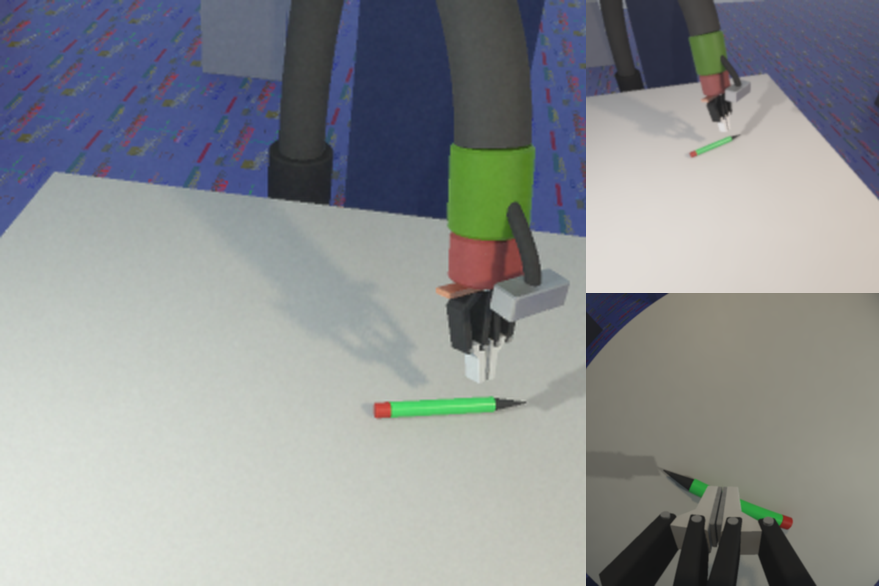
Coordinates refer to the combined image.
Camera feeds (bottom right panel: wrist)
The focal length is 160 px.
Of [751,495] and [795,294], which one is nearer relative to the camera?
[751,495]

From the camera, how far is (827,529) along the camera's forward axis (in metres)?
0.160

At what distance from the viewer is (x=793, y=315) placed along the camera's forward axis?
173 millimetres

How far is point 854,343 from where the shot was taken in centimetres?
18.0

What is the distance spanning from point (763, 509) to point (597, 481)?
0.208 metres

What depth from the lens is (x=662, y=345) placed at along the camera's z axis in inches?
6.24

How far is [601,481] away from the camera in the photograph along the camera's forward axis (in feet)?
0.477

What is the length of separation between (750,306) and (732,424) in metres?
0.180

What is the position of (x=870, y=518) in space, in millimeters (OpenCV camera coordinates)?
(233, 133, 166)

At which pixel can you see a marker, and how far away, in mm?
(745, 506), 142 mm

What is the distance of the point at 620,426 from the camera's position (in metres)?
0.151

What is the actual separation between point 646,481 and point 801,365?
0.229m

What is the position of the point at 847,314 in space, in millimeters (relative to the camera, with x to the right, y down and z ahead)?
(234, -259, 186)

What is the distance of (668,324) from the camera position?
0.160 m

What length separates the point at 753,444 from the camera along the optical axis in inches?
6.27

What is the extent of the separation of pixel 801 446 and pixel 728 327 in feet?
0.564

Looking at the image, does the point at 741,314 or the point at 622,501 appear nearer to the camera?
the point at 622,501
